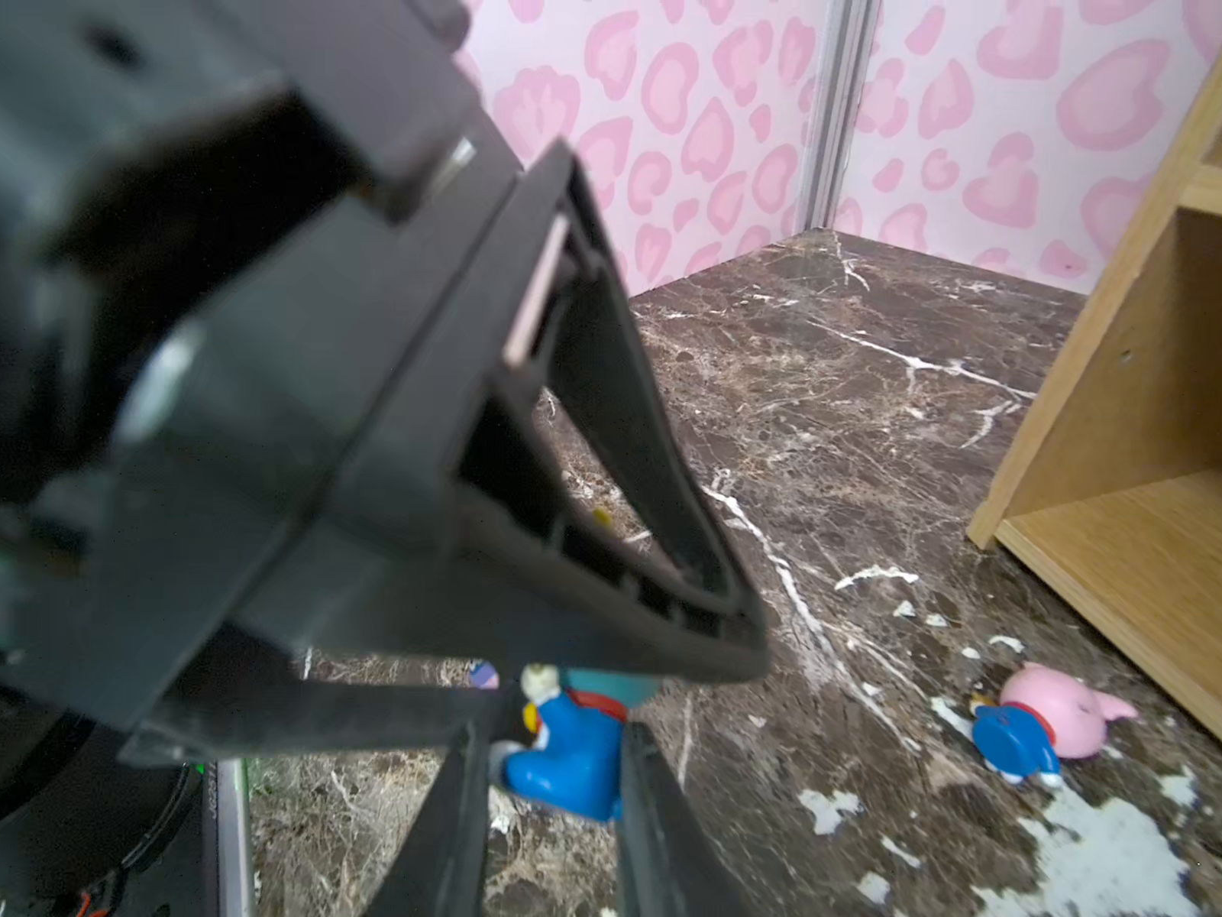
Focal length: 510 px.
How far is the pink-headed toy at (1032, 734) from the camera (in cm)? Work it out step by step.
True size ~ 4.4 cm
Endpoints: (995, 769), (1085, 685)
Size in pixels = sqrt((1085 - 995)**2 + (769 - 685)**2) = 123 px
Depth = focal length * true size / size in pixels = 510 * 4.4 / 123 = 18.2 cm
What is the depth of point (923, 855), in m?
0.183
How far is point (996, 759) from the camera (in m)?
0.194
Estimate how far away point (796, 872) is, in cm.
18.4
